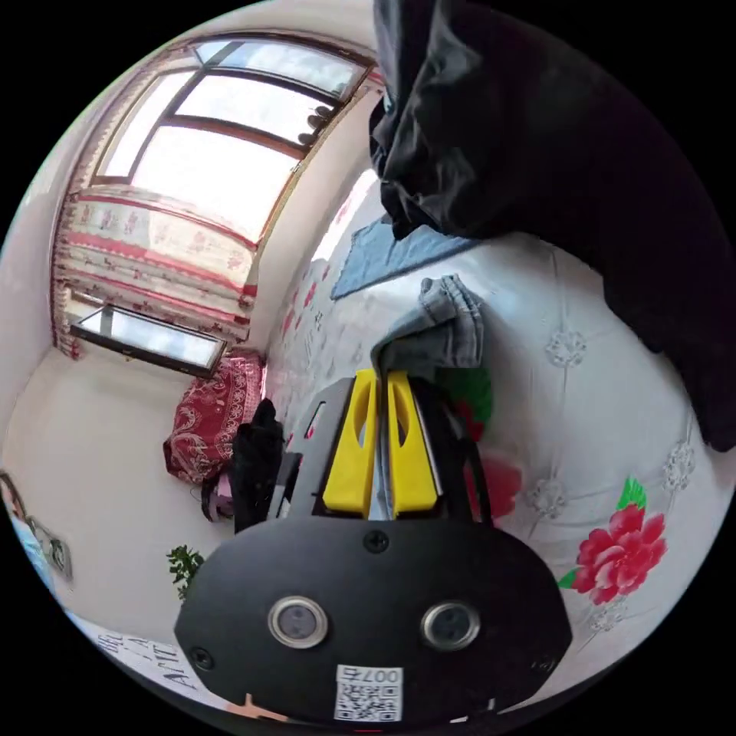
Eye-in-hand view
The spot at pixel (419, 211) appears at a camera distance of 324 mm.
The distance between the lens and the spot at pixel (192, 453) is 1128 mm.
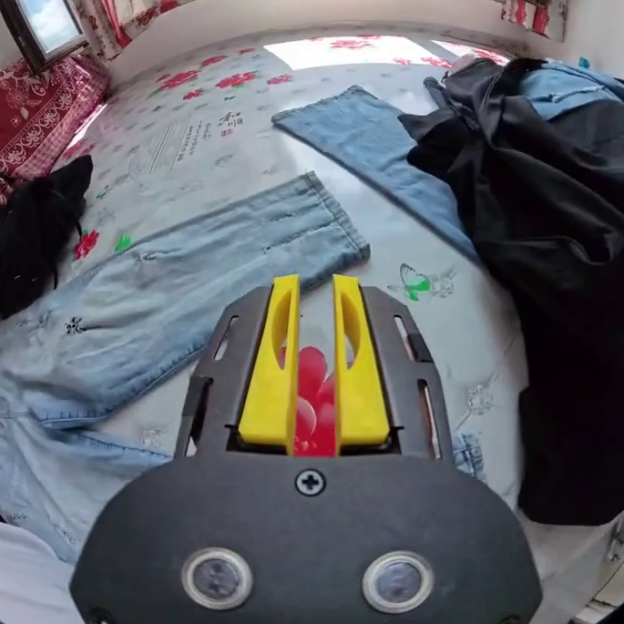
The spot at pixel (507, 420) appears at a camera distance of 276 mm.
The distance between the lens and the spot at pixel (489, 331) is 323 mm.
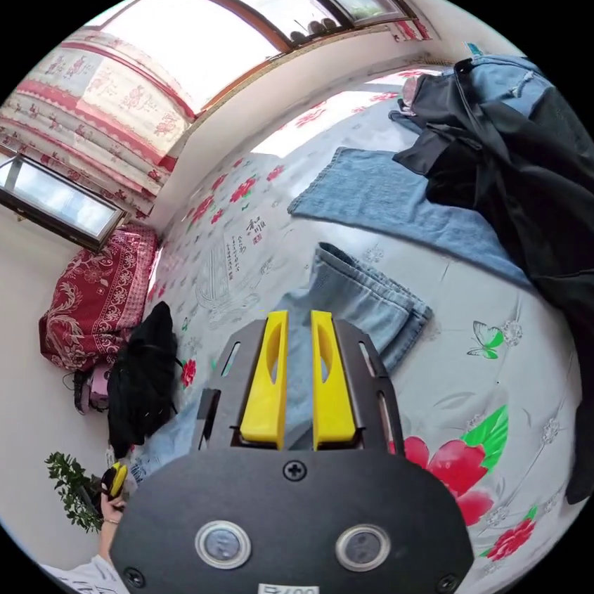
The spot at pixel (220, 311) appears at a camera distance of 571 mm.
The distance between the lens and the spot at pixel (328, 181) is 530 mm.
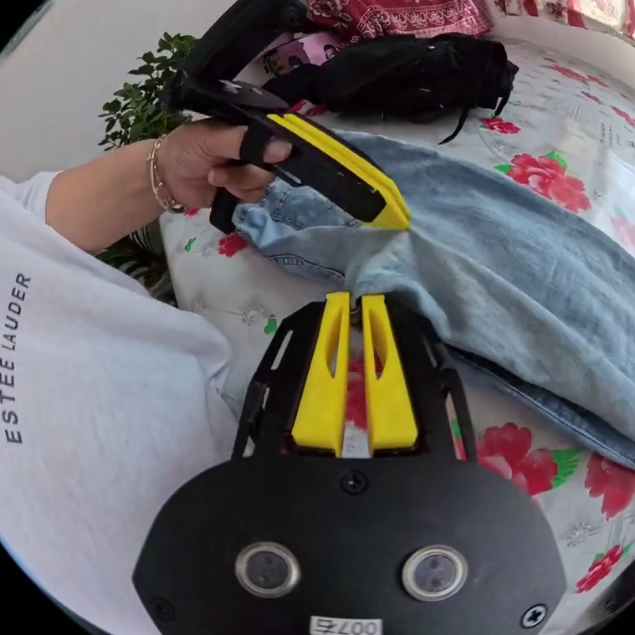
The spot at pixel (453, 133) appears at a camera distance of 362 mm.
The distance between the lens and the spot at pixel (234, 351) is 359 mm.
